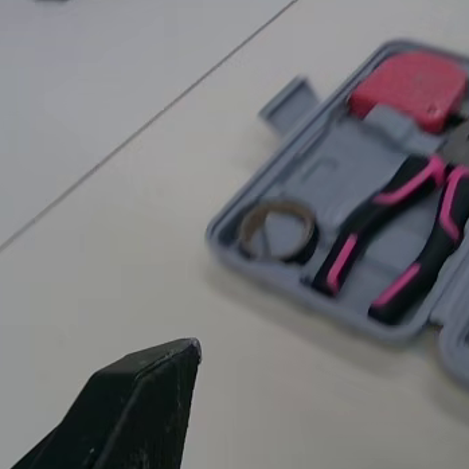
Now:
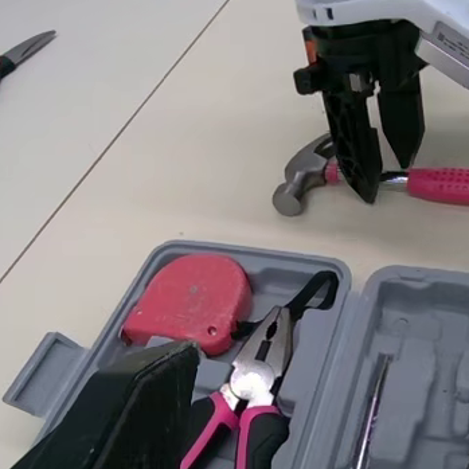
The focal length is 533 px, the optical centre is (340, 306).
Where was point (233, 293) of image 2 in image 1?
[453, 88]
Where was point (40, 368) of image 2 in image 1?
[288, 101]
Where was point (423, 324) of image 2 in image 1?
out of view
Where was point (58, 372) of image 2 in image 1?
[297, 112]
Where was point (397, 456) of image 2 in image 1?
out of view
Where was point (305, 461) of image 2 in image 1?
out of view
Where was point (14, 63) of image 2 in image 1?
out of view
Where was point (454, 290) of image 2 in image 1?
out of view
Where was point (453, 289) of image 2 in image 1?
out of view
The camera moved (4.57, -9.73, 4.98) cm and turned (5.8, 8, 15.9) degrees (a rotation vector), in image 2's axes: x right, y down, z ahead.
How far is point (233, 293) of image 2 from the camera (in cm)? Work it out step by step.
Same point in image 1: (453, 88)
Lens distortion: small
Without the rotation = (453, 88) rotated by (-5.8, -8, -15.9) degrees = (322, 139)
Parallax in y = 139 − 293 = -154 px
Pixels from centre = 139 − 306 = -167 px
Depth = (focal length × move down − pixels from centre × move ahead) ÷ parallax = (533 × (-9.73) − (-167) × 4.98) ÷ (-154) = (-5186.09 − (-831.66)) ÷ (-154) = -4354.43 ÷ (-154) = 28.3 cm
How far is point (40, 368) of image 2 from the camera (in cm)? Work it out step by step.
Same point in image 1: (288, 101)
Lens distortion: small
Without the rotation = (288, 101) rotated by (-5.8, -8, -15.9) degrees = (168, 187)
Parallax in y = 187 − 368 = -181 px
Pixels from centre = 187 − 306 = -119 px
Depth = (focal length × move down − pixels from centre × move ahead) ÷ parallax = (533 × (-9.73) − (-119) × 4.98) ÷ (-181) = (-5186.09 − (-592.62)) ÷ (-181) = -4593.47 ÷ (-181) = 25.4 cm
